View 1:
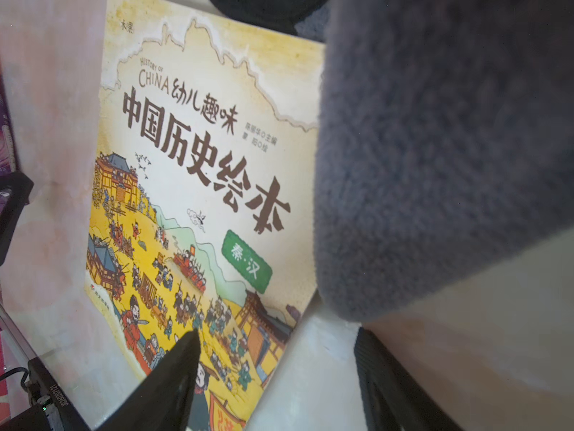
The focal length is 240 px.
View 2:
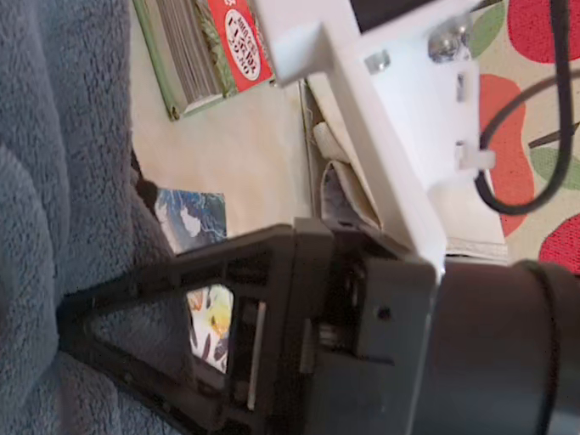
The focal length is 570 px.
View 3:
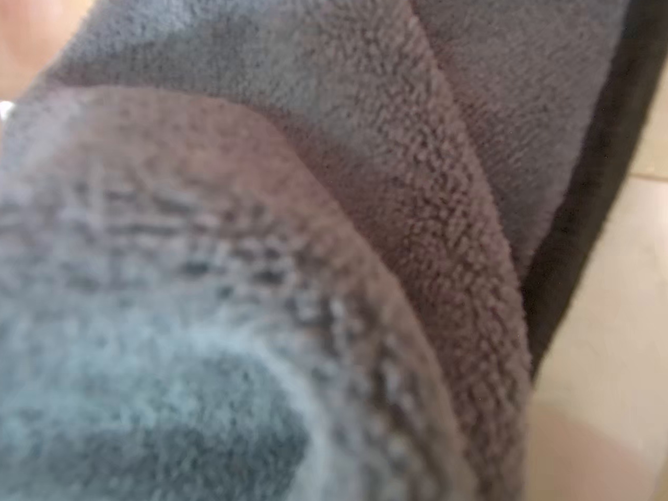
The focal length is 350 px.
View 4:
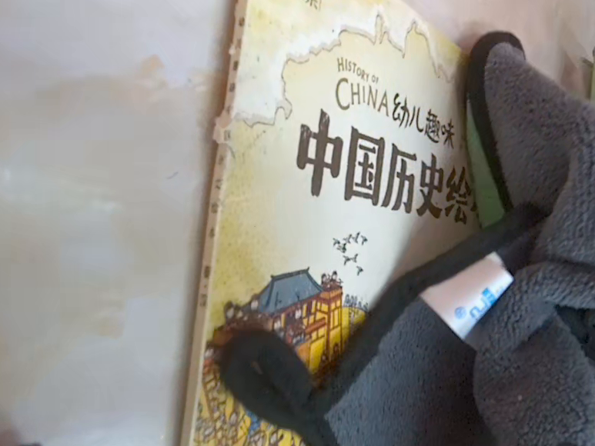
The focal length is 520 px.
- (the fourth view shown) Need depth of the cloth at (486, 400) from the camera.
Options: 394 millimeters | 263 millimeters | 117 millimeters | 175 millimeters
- 175 millimeters
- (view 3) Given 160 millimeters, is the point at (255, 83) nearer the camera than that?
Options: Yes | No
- Yes
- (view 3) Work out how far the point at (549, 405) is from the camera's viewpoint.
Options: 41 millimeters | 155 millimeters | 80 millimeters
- 80 millimeters
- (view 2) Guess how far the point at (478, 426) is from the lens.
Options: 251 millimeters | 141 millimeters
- 141 millimeters
